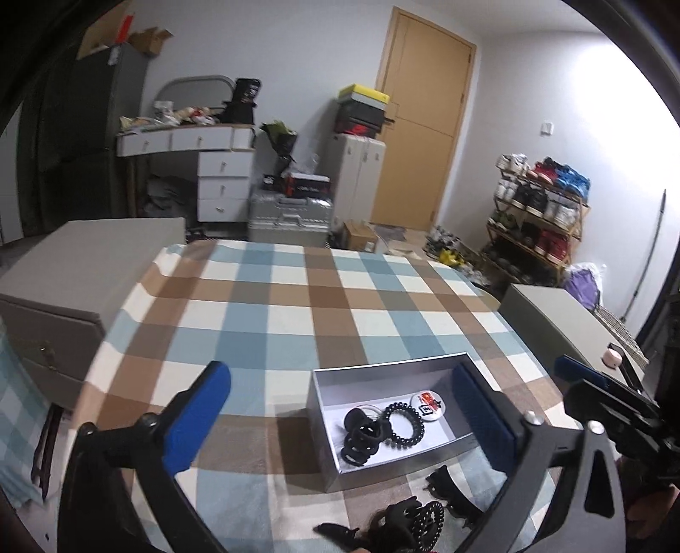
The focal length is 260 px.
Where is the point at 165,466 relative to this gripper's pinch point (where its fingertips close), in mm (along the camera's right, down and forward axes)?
(-47, 12, -84)

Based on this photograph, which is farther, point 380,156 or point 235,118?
point 380,156

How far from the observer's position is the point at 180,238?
49.2 centimetres

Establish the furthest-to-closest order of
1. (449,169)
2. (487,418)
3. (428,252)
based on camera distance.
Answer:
(449,169) → (428,252) → (487,418)

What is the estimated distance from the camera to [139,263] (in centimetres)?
32.6

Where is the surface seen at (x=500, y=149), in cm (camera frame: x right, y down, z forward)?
(131.5, -115.5, 162.4)

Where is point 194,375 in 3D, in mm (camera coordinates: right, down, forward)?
(-164, 94, 249)

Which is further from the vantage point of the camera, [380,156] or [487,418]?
[380,156]

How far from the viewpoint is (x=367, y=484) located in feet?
0.606

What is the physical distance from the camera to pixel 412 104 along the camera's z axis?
1768 mm

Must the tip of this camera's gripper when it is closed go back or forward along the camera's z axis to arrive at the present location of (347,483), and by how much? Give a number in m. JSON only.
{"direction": "forward", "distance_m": 0.034}

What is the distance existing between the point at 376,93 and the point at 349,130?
1.071 feet

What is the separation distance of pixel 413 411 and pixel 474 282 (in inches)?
56.01

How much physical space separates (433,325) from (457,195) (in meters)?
2.275

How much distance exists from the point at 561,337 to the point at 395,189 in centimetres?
209.0

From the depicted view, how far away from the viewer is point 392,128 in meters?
1.875

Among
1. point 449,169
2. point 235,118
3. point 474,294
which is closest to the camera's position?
point 474,294

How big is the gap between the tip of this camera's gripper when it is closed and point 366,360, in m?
0.206

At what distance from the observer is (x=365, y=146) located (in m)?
1.454

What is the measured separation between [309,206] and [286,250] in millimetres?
920

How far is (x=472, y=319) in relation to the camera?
18.00 inches

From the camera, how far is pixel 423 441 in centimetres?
23.1

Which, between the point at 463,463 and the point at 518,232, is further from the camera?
the point at 518,232

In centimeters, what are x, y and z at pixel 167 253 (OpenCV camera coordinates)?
(-33.0, -7.1, 41.6)

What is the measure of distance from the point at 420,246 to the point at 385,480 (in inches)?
81.48

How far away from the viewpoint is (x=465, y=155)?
2063 millimetres

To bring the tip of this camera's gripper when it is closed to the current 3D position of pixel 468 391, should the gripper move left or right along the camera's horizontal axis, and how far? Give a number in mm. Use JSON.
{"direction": "right", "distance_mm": 51}
